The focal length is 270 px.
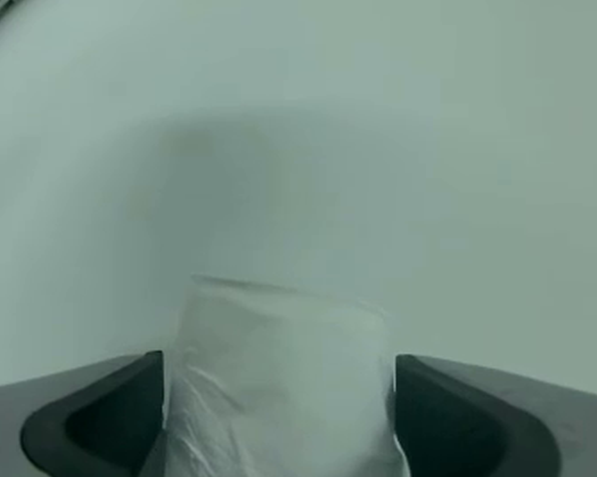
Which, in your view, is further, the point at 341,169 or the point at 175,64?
the point at 175,64

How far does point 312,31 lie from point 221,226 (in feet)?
0.62

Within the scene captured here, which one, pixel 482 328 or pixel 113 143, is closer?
pixel 482 328

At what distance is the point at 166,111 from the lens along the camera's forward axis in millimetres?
200

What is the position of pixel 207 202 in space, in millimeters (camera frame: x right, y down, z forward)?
(-62, -25, 176)

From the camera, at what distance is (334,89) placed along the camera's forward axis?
18.2 centimetres

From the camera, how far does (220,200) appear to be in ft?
0.57

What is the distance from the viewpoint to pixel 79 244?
0.18m

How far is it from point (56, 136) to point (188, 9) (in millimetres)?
207

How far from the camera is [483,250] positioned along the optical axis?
146 mm

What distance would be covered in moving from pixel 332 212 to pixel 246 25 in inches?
8.13

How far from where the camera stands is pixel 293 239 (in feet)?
0.53

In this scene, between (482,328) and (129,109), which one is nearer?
(482,328)

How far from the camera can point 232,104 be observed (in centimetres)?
19.2

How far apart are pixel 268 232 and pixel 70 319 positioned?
178 mm

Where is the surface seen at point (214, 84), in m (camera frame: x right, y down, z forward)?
(-0.069, -0.131, 0.199)

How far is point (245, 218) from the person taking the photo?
0.17 m

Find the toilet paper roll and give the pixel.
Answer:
(273,476)
